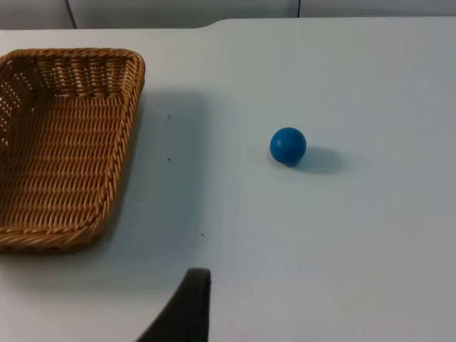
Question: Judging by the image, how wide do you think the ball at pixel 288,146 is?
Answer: 4.1 centimeters.

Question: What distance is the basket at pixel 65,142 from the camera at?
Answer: 52.8 centimeters.

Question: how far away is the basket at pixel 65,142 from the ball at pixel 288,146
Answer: 26.8 centimeters.

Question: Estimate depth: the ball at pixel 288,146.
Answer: 48.5 centimeters.

